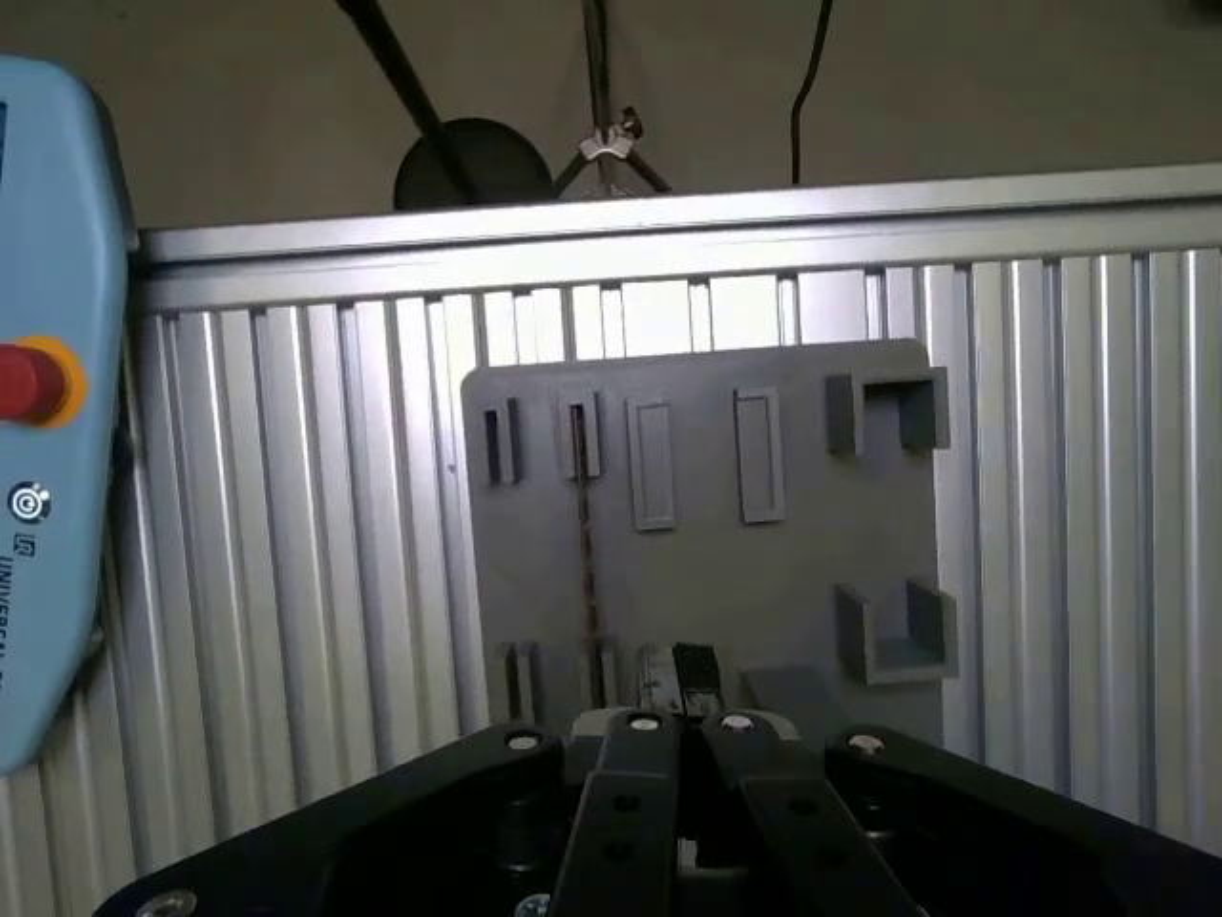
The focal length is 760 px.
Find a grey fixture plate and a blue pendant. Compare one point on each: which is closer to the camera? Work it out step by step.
Grey fixture plate: pixel (764, 575), depth: about 33.7 cm
Blue pendant: pixel (48, 461), depth: about 30.2 cm
Depths: 30.2 < 33.7
Closer: blue pendant
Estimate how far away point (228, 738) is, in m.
0.350
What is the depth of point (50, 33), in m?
1.099
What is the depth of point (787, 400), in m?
0.331
